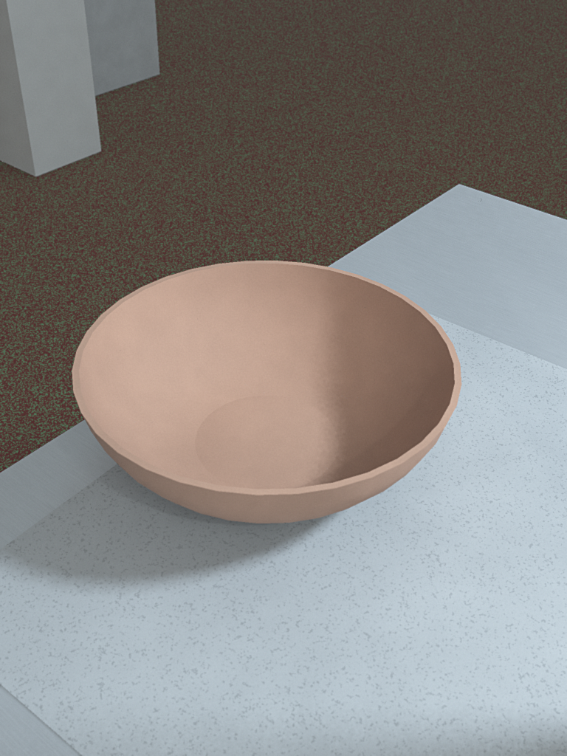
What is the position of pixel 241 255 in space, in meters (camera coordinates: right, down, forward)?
(-0.088, -0.257, 1.820)

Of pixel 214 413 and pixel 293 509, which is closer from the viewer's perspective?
pixel 293 509

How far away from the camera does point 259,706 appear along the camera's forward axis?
0.312 meters

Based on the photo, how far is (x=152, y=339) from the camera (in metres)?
0.438

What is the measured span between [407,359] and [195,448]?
0.113 m

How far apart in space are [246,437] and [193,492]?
96 mm

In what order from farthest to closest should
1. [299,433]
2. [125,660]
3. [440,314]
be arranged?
[440,314] > [299,433] > [125,660]

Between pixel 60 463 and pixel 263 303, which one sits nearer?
pixel 60 463

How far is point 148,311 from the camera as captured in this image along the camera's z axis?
0.437 metres

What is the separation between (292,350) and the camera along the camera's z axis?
0.460 metres

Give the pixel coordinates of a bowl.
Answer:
(266,388)

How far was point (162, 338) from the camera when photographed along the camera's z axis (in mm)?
442

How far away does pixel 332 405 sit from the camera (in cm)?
44.0

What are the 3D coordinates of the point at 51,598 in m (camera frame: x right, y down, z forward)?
(-0.094, 0.089, 0.348)

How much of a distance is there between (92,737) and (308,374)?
0.214 m

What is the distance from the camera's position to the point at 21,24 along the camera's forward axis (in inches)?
74.81

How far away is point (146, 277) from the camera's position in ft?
5.714

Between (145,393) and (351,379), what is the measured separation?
105mm
